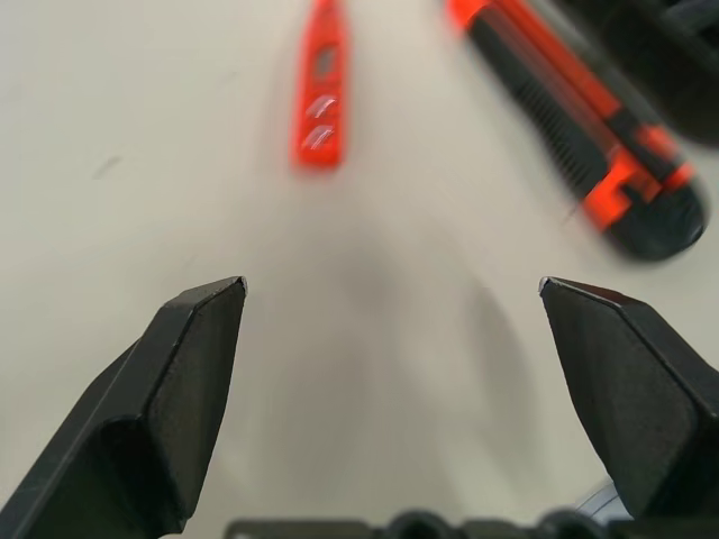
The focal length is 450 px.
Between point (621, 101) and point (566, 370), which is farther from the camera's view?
point (621, 101)

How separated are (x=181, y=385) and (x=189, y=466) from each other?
14 millimetres

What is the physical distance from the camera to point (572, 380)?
89mm

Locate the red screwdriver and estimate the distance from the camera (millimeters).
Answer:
(317, 97), 150 millimeters

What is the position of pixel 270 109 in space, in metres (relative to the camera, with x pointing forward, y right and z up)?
(0.151, -0.030, 0.055)

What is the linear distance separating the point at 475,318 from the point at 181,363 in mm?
92

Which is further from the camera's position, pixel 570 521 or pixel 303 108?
pixel 303 108

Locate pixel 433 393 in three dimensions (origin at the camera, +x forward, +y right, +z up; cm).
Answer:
(12.6, 2.1, -3.5)

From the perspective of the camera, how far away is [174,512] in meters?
0.066

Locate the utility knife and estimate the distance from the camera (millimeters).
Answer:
[583,122], 153 millimeters

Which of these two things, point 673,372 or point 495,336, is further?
point 495,336

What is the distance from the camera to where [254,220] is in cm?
13.7

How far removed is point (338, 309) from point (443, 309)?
1.25 inches

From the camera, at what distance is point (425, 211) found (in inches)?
5.75

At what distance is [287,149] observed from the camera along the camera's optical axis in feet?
0.479

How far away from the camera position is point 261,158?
0.473 ft

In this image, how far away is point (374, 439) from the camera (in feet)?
0.389

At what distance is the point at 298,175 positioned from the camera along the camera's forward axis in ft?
0.472

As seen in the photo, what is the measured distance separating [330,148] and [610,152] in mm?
93
